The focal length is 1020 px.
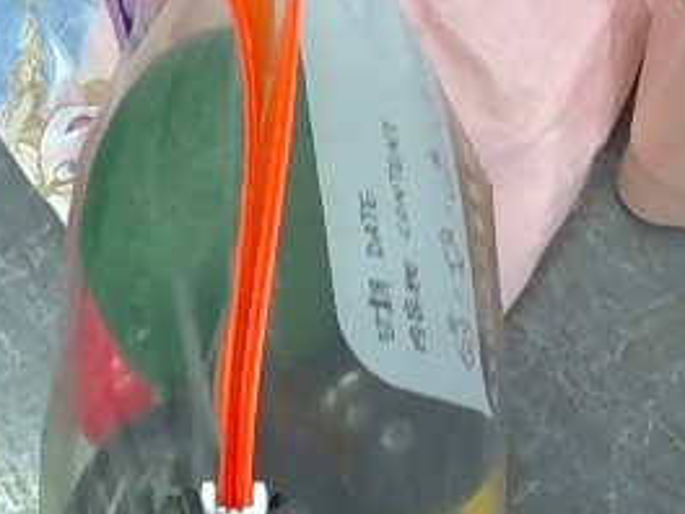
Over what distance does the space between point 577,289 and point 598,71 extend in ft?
0.266

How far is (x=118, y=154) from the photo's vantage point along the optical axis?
214 mm

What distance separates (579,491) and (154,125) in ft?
0.761

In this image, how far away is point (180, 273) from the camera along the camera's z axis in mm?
191

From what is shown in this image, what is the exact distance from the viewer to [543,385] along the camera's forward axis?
0.385 metres

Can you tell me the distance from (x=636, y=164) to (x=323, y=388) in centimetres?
22.5

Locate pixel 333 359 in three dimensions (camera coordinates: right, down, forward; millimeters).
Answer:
(-2, 20, 196)

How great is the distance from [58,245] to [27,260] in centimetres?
1.4

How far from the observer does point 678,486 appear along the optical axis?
14.64 inches

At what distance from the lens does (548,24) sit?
1.293 ft

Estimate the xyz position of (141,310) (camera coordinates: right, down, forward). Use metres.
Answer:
(-0.039, 0.010, 0.196)

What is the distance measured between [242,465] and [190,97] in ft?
0.281

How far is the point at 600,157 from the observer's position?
425 mm

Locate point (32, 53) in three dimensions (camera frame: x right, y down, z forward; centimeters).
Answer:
(-12.6, -8.2, 41.6)

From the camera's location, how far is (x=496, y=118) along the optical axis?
39.1 cm

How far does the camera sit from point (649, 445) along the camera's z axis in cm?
37.8

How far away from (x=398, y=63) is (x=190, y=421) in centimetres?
9.1

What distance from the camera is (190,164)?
0.197 m
